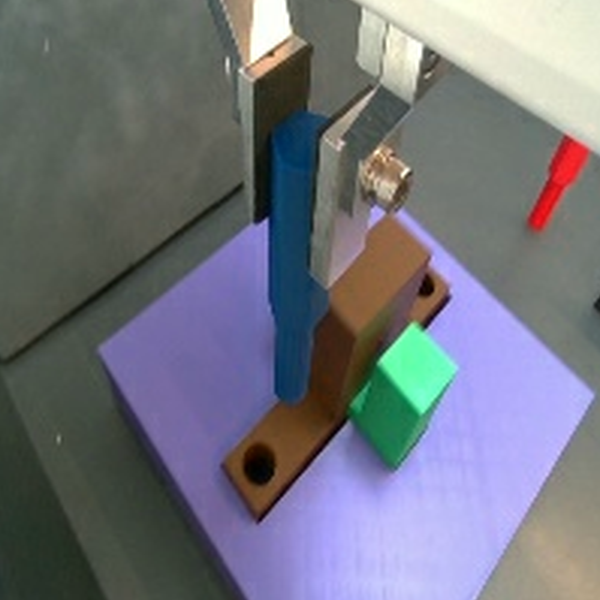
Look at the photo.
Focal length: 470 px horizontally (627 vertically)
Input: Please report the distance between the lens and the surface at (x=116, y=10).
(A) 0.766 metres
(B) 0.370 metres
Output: (B) 0.370 metres
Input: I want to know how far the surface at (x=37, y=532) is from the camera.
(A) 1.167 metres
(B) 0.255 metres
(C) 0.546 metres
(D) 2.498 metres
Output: (B) 0.255 metres
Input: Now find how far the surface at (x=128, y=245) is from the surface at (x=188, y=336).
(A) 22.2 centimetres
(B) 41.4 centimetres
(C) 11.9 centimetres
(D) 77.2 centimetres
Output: (C) 11.9 centimetres
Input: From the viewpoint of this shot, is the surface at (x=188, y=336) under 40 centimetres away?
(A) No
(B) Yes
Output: (B) Yes
